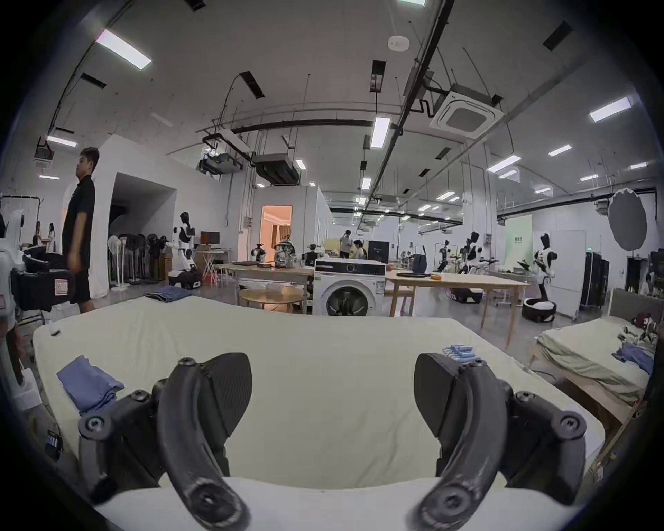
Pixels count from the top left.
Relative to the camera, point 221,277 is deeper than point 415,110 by 1.58 m.
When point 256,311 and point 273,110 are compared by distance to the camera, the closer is point 256,311.
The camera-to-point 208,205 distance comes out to 5.24 m.
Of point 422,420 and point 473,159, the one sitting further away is point 473,159.
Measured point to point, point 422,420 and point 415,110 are 4.27 m apart.
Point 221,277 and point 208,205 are 2.65 m apart.
